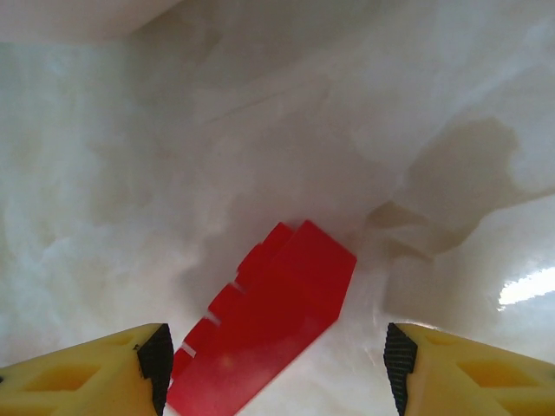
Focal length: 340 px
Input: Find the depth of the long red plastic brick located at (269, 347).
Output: 8.1 cm
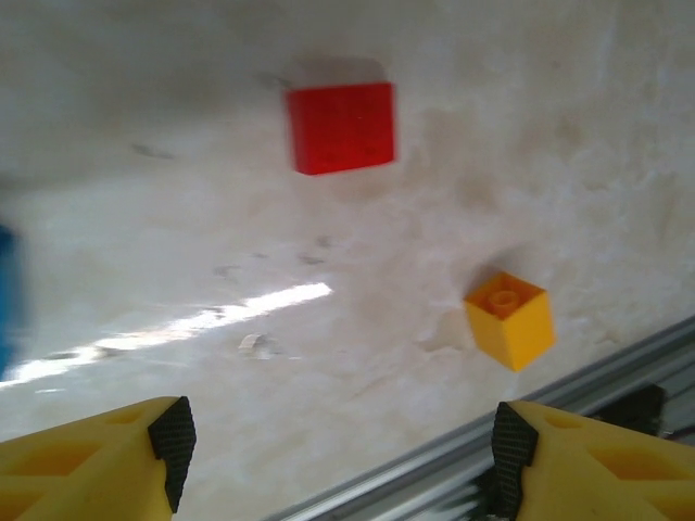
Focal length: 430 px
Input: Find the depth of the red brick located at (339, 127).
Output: 16.2 cm
